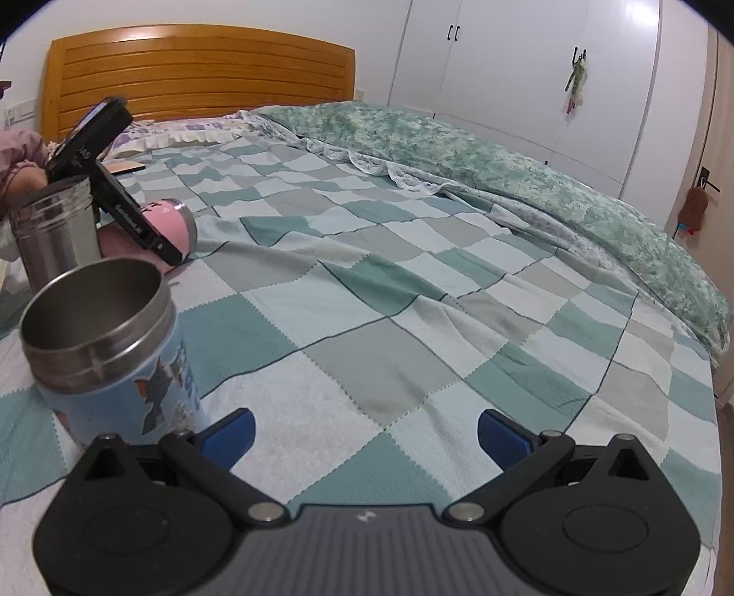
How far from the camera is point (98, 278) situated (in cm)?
13.6

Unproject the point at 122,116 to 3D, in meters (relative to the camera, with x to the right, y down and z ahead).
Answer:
(-0.200, -0.175, 0.180)

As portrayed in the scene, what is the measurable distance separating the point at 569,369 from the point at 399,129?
1.037 metres

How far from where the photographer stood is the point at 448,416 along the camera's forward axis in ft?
0.815

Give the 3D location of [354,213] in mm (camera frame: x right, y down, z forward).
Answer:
(-25, -203, 564)

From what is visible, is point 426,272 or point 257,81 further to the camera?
point 257,81

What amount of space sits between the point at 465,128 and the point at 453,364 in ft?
6.847

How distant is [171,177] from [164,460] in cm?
81.1

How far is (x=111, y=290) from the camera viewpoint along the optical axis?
142mm

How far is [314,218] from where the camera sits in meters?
0.521

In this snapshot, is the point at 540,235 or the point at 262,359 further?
the point at 540,235

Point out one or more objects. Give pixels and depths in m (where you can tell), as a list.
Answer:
- wooden headboard (202, 73): 1.115 m
- green quilt (504, 169): 0.755 m
- blue cartoon cup (114, 348): 0.099 m
- plain steel cup (55, 229)
- checked bedspread (413, 321): 0.344 m

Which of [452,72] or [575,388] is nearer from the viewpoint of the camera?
[575,388]

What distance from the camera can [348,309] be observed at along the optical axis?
1.121 ft

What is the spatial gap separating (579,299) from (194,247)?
55.8 centimetres

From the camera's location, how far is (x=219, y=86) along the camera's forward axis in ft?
4.000

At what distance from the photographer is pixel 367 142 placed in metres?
1.005

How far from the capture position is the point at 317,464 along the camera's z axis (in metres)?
0.200
